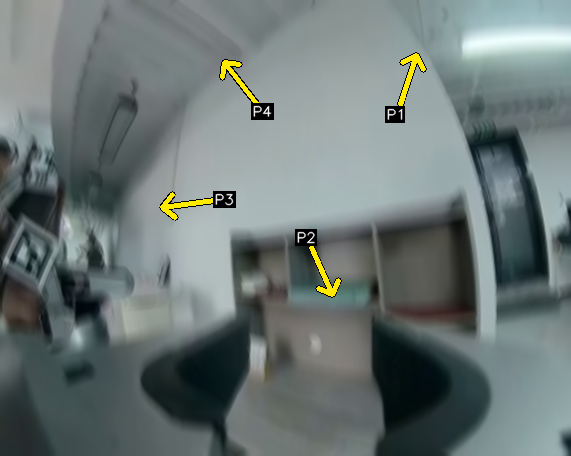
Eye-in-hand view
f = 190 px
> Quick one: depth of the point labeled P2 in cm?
52.6
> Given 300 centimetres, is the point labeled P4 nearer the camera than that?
yes
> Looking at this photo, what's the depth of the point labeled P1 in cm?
52.9
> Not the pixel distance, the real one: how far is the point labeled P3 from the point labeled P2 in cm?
184.7
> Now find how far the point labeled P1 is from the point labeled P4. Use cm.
158.1
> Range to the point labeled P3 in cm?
175.8
